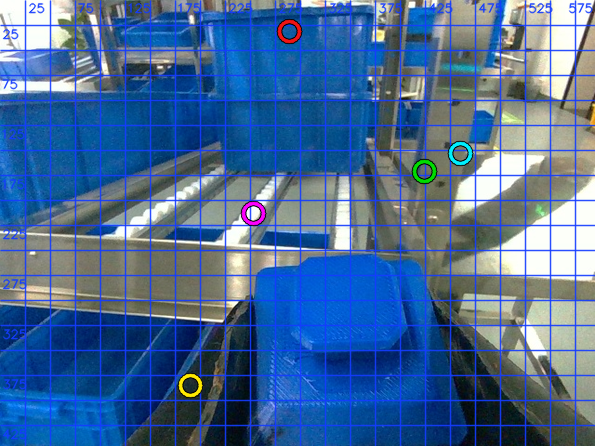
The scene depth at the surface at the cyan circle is 0.447 m.
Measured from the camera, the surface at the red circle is 0.741 m away.
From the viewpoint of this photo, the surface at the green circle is 0.465 m away.
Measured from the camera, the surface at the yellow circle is 0.065 m away.
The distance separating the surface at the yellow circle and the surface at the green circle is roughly 0.444 m.
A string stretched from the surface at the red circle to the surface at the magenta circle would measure 0.402 m.
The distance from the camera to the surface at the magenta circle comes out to 0.591 m.
